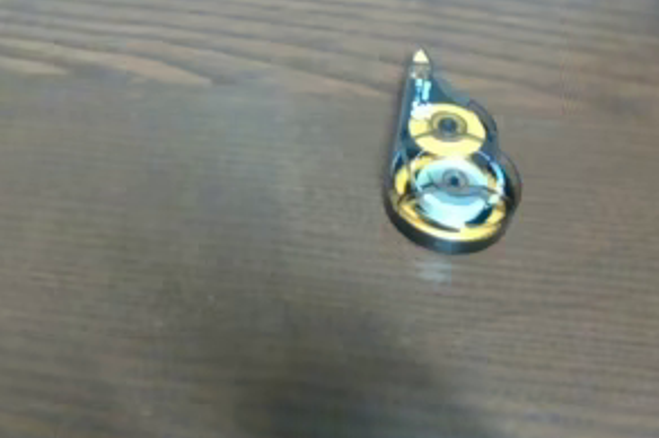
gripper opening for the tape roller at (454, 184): 4 centimetres
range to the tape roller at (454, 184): 26 centimetres
